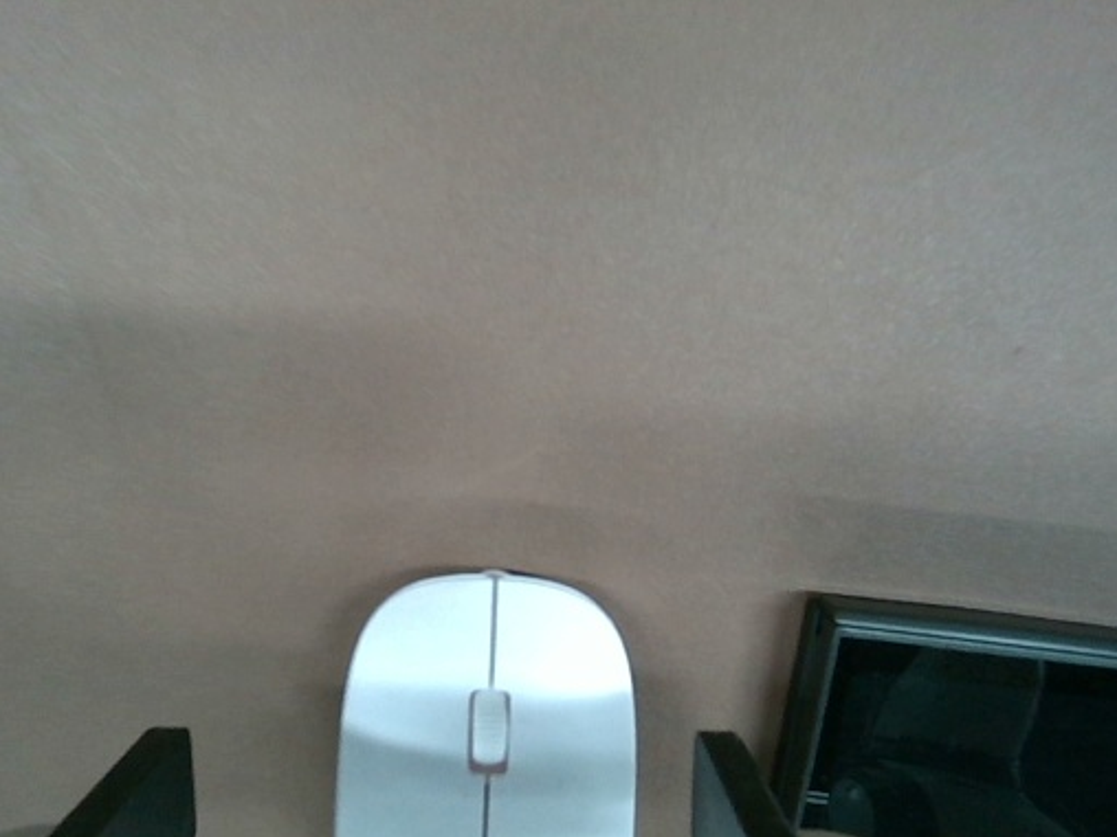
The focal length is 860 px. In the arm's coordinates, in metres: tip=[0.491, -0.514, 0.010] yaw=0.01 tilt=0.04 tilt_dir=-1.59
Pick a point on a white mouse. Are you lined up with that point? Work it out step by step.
White mouse: at (482, 789)
Spot straight below the gripper: (443, 786)
Gap right in the image ≈ 0.008 m
Gap up in the image ≈ 0.003 m
Image right, in the arm's axes = (cos(yaw), sin(yaw)) = (cos(0.01), sin(0.01)) = (1.000, 0.010)
Image up, in the arm's axes = (-sin(yaw), cos(yaw)) = (-0.010, 1.000)
Move = gap right × image right + gap up × image up = 0.008 × (1.000, 0.010) + 0.003 × (-0.010, 1.000) = (0.008, 0.003) m
Target = tip + move = (0.491, -0.514) + (0.008, 0.003) = (0.499, -0.511) m
Length of the move = √(0.008² + 0.003²) = 0.009 m
Lined up (within 0.02 m)? 0.009 < 0.02, so yes
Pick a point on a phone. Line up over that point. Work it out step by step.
Phone: at (983, 754)
Spot straight below the gripper: (443, 786)
Gap right in the image ≈ 0.107 m
Gap up in the image ≈ 0.002 m
Image right, in the arm's axes = (cos(yaw), sin(yaw)) = (cos(0.01), sin(0.01)) = (1.000, 0.010)
Image up, in the arm's axes = (-sin(yaw), cos(yaw)) = (-0.010, 1.000)
Move = gap right × image right + gap up × image up = 0.107 × (1.000, 0.010) + 0.002 × (-0.010, 1.000) = (0.107, 0.003) m
Target = tip + move = (0.491, -0.514) + (0.107, 0.003) = (0.598, -0.511) m
Length of the move = √(0.107² + 0.003²) = 0.107 m
Lined up before the move (within 0.02 m)? 0.107 ≥ 0.02, so no
